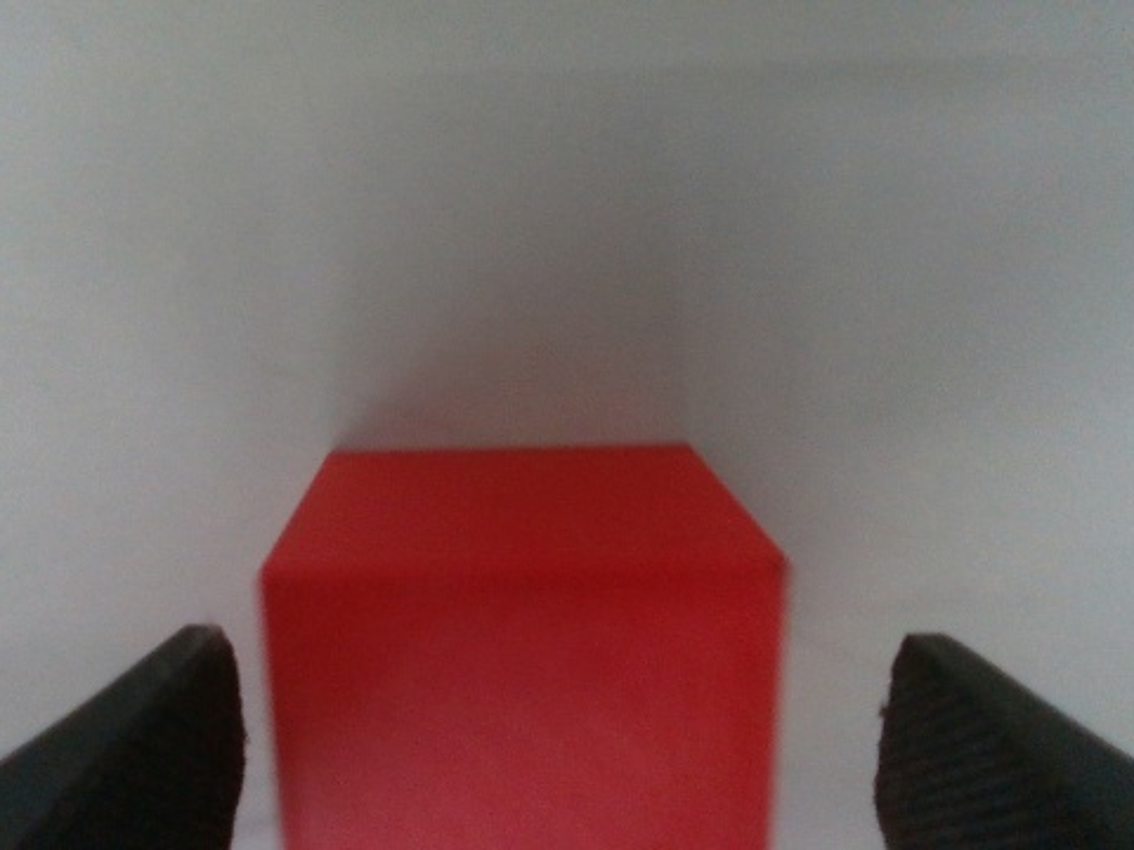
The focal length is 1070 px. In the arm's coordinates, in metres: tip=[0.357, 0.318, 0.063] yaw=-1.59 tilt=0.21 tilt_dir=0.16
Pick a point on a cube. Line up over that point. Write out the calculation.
Cube: pixel (558, 669)
Going straight down, the gripper lands at: (560, 707)
Gap right in the picture ≈ -0.001 m
Gap up in the picture ≈ 0.007 m
Picture right, in the arm's axes = (cos(yaw), sin(yaw)) = (cos(-1.59), sin(-1.59)) = (-0.019, -1.000)
Picture up, in the arm's axes = (-sin(yaw), cos(yaw)) = (1.000, -0.019)
Move = gap right · picture right + gap up · picture up = -0.001 · (-0.019, -1.000) + 0.007 · (1.000, -0.019) = (0.007, 0.001) m
New position = tip + move = (0.357, 0.318) + (0.007, 0.001) = (0.364, 0.319) m
Distance to move = √(0.007² + 0.001²) = 0.007 m
Already lined up (within 0.02 m)? 0.007 < 0.02, so yes
